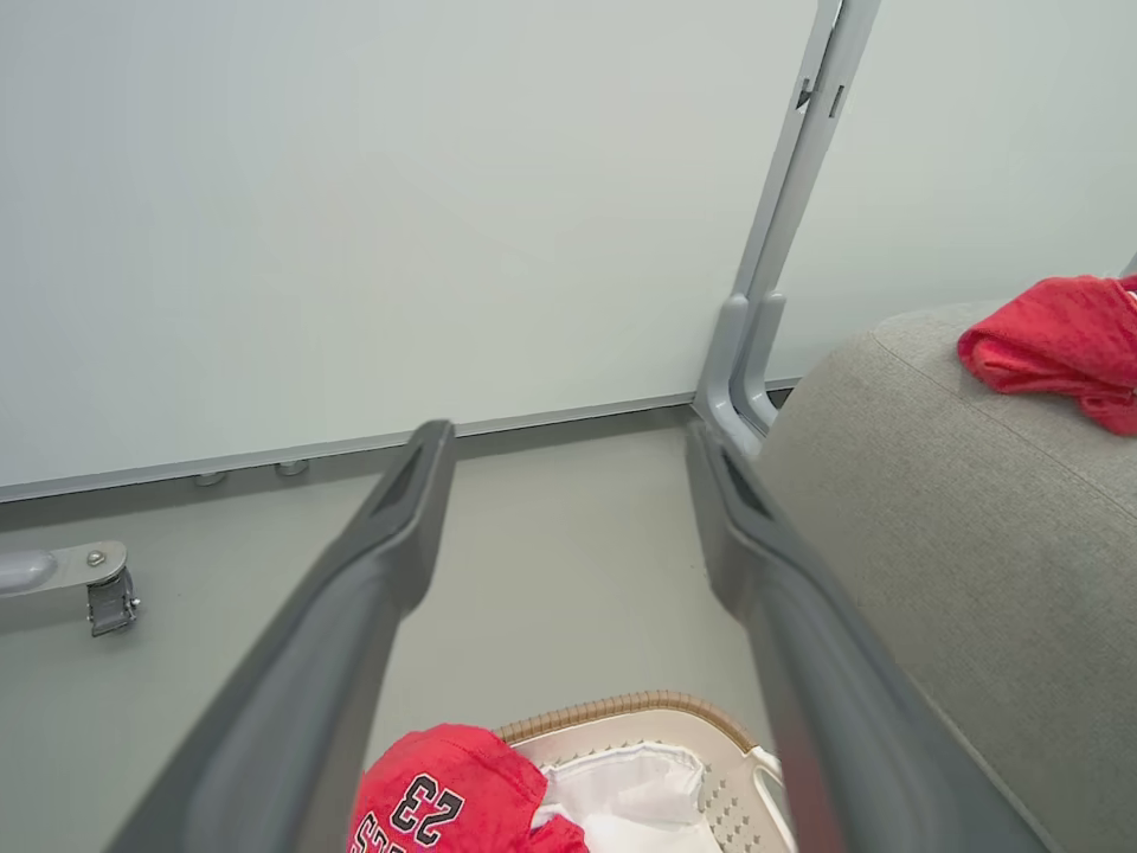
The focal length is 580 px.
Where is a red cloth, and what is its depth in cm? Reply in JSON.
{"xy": [1093, 339], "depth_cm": 38.1}
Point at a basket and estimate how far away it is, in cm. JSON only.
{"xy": [667, 718], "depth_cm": 40.3}
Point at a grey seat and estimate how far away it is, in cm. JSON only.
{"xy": [1072, 564], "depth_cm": 36.4}
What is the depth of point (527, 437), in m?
0.846
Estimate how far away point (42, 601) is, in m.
0.543
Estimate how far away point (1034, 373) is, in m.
0.411
